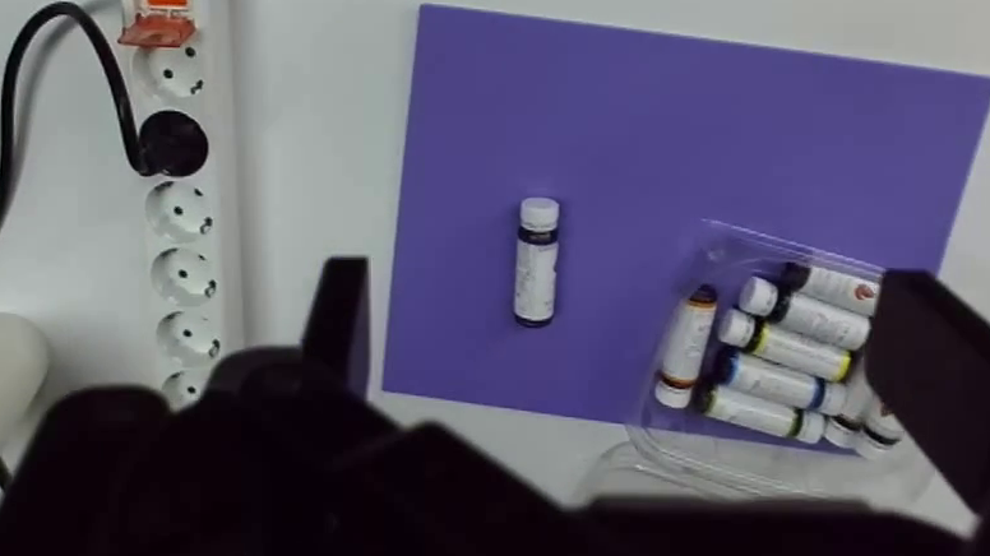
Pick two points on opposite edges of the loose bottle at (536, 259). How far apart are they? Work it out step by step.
Actual size ~ 8.0 cm
Edges: (533, 326), (539, 198)
Size in pixels = sqrt((539 - 533)**2 + (326 - 198)**2) = 128 px
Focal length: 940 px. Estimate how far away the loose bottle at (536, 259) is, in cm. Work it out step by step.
Depth = focal length * actual size / size in pixels = 940 * 8.0 / 128 = 58.8 cm
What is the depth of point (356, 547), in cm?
9.6
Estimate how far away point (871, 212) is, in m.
0.55
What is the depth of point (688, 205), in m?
0.56
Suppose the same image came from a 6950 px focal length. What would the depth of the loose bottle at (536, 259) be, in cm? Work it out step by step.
Depth = focal length * actual size / size in pixels = 6950 * 8.0 / 128 = 434.4 cm
